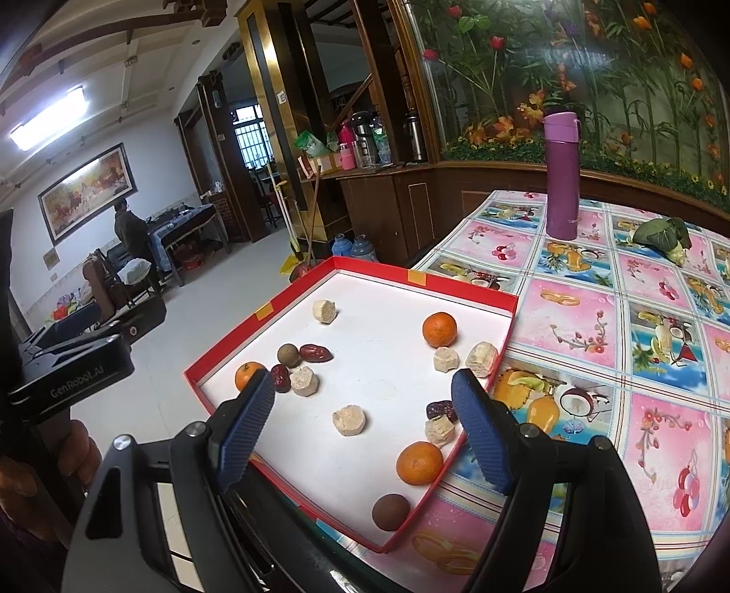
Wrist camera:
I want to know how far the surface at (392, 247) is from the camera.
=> 1696mm
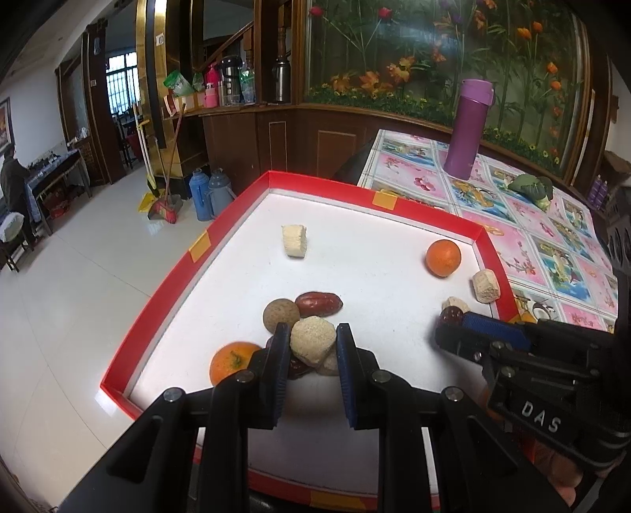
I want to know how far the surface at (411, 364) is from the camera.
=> 139mm
